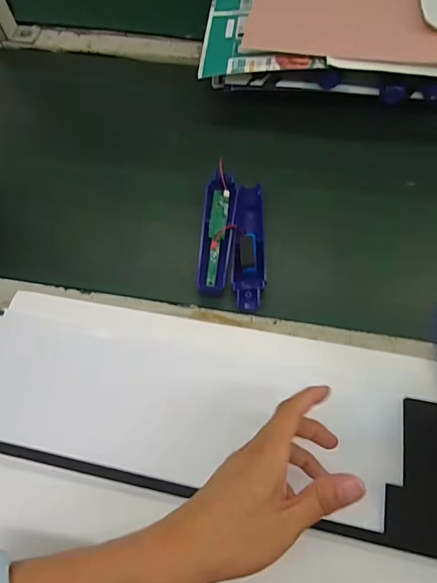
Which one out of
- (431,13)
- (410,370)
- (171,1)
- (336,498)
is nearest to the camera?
(336,498)

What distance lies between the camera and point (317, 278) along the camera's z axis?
1.778 feet

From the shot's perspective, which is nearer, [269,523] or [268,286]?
[269,523]

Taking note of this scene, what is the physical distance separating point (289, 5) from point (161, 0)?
552 mm

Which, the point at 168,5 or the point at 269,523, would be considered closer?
the point at 269,523

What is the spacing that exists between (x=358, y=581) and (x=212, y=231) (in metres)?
0.372

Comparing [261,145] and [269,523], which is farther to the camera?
[261,145]

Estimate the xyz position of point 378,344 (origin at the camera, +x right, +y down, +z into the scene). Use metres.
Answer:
(0.170, 0.056, 0.428)

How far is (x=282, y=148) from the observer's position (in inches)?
21.84

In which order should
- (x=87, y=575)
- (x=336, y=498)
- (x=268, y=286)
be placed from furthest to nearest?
(x=268, y=286) > (x=336, y=498) > (x=87, y=575)

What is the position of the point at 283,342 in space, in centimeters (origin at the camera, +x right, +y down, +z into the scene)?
(7.0, 5.5, 43.3)

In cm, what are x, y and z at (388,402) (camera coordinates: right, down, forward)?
(16.8, 11.0, 39.7)

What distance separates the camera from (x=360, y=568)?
34.2cm

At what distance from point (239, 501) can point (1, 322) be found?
1.092 feet

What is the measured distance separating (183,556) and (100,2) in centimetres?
109.1

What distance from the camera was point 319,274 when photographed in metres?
0.541

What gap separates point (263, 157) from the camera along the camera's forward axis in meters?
0.554

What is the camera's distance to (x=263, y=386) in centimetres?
42.7

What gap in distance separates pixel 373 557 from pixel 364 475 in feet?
0.209

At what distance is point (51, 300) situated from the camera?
1.504 feet

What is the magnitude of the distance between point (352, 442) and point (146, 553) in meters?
0.233

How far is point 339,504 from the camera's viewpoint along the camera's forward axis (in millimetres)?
258

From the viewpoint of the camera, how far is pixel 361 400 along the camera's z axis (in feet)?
1.323
